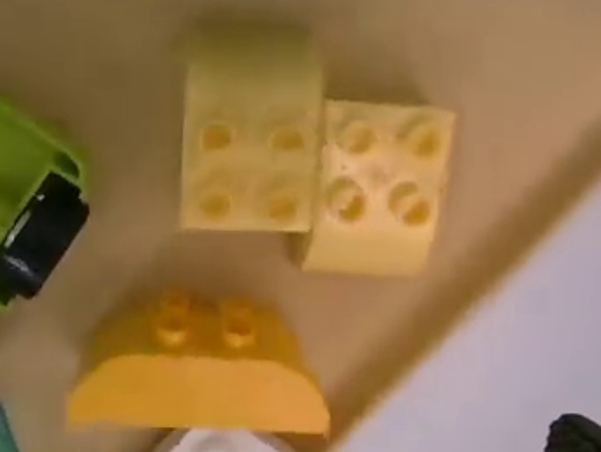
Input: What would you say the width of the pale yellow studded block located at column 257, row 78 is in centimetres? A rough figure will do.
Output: 3 cm.
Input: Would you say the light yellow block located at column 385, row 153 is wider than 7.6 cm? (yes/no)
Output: No.
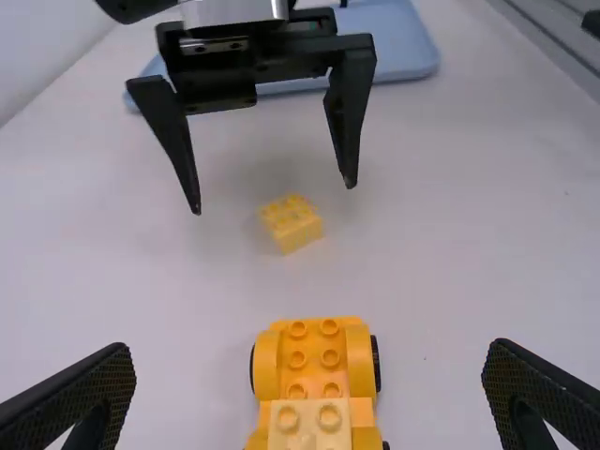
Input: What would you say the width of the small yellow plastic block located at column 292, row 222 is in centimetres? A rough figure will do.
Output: 3 cm.
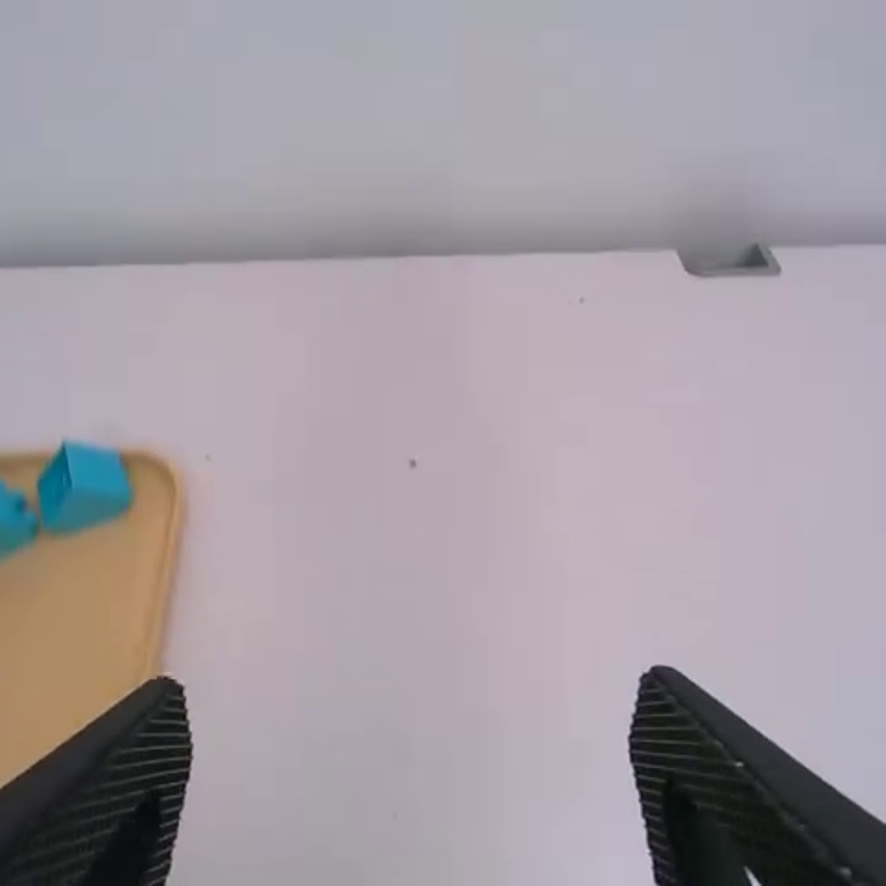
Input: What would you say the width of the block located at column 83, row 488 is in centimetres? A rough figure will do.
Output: 4 cm.
